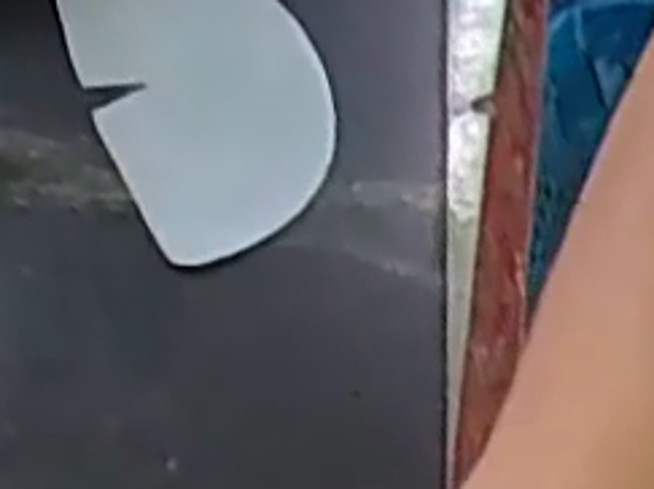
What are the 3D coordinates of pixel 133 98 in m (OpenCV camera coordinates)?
(-0.056, -0.042, 0.455)

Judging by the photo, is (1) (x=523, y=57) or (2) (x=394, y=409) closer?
(2) (x=394, y=409)

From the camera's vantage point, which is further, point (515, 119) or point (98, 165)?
point (515, 119)

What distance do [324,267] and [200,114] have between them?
7.4 centimetres

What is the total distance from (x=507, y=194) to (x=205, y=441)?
0.152 m

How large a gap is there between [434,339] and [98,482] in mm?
89

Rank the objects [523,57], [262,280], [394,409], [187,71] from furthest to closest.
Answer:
[523,57] > [187,71] > [262,280] > [394,409]

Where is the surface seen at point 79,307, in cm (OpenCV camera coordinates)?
(-6.2, 1.6, 39.6)

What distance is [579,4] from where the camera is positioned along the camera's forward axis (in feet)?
2.390

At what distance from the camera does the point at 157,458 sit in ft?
1.183

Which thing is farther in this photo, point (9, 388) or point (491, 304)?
point (491, 304)

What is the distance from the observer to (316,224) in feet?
1.356

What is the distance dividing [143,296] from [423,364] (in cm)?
7.4

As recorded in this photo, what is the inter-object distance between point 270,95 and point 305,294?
8.0cm

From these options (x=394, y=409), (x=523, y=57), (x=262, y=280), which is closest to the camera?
(x=394, y=409)

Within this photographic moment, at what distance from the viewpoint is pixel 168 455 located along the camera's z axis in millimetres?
361

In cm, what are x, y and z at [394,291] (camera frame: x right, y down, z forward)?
(1.7, 1.2, 39.6)

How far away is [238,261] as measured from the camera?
15.99 inches

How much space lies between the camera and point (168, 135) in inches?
17.54

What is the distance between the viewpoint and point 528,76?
51.5 centimetres

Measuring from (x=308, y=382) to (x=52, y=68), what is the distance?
0.150 metres

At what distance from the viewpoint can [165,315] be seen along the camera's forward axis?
1.288 feet

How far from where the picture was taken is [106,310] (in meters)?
0.394
